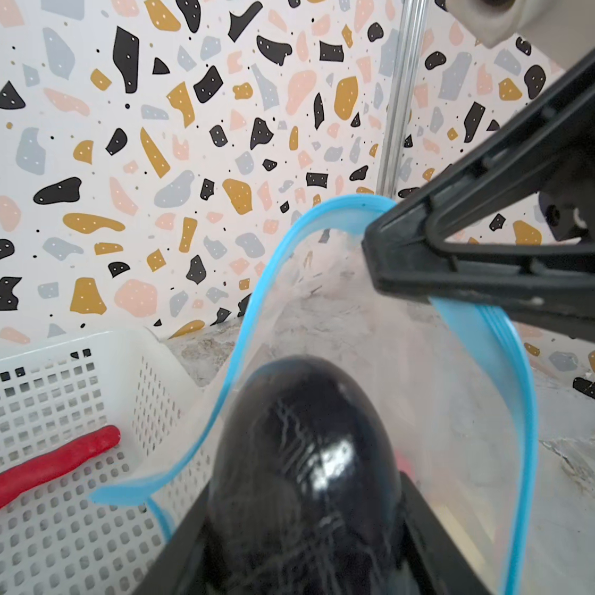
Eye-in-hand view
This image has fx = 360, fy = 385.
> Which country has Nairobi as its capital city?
Nairobi is the capital city of Kenya.
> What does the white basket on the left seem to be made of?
The white basket seems to be made of plastic.
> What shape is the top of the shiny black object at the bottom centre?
The top of the shiny black object is rounded like a dome.
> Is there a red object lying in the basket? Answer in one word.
Yes
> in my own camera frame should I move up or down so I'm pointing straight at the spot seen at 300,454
up
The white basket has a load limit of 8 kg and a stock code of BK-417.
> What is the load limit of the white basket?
The load limit of the white basket is 8 kg.
